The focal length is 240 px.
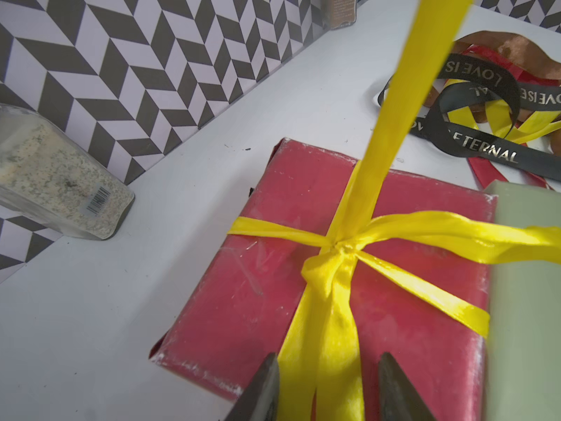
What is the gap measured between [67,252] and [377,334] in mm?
276

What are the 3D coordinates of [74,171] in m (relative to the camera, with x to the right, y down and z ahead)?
(-0.157, -0.028, 0.206)

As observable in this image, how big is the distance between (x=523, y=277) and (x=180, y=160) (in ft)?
0.989

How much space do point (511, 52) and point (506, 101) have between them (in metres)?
0.066

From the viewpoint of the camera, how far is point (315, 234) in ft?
0.400

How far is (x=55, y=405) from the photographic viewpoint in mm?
180

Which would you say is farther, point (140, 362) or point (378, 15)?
point (378, 15)

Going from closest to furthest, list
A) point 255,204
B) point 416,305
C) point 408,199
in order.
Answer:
point 416,305
point 408,199
point 255,204

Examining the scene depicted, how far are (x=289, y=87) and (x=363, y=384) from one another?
1.022 ft

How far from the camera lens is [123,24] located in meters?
0.233

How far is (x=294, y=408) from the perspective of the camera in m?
0.085

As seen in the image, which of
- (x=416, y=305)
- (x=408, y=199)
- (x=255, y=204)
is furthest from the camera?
(x=255, y=204)

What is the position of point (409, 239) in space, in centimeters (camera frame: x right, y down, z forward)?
(6.6, 1.4, 11.2)

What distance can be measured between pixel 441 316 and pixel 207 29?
1.074 ft

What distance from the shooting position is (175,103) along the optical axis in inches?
11.33

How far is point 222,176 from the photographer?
0.258 metres

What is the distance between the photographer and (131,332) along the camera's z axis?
0.195 m

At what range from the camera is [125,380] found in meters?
0.179

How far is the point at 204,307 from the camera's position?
115mm

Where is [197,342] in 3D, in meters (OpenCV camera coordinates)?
(-0.036, 0.055, 0.108)

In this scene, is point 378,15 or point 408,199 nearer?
point 408,199

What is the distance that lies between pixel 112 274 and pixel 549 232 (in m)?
0.308

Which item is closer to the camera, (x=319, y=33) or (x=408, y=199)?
(x=408, y=199)
